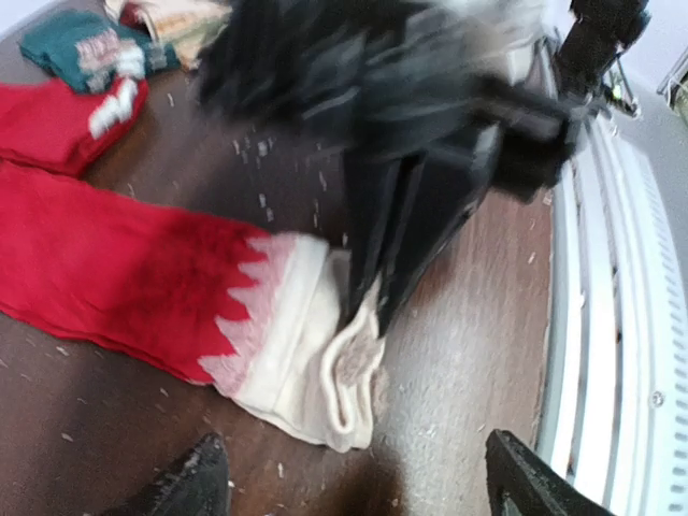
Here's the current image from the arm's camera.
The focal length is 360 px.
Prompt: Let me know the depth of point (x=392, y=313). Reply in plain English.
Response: Along the camera's viewing axis, point (x=392, y=313) is 13.5 centimetres out.

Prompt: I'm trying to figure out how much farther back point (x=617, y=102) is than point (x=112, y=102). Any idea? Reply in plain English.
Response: Relative to the camera, point (x=617, y=102) is deeper than point (x=112, y=102) by 17.8 centimetres.

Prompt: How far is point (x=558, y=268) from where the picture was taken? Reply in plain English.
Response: The range from the camera to point (x=558, y=268) is 19.3 centimetres.

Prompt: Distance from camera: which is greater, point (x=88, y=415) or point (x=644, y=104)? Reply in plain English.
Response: Depth comparison of point (x=88, y=415) and point (x=644, y=104): the farther is point (x=644, y=104).

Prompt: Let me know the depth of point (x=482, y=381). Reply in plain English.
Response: Point (x=482, y=381) is at a depth of 15.2 centimetres.

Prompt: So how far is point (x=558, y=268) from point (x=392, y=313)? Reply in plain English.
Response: Point (x=558, y=268) and point (x=392, y=313) are 12.4 centimetres apart.

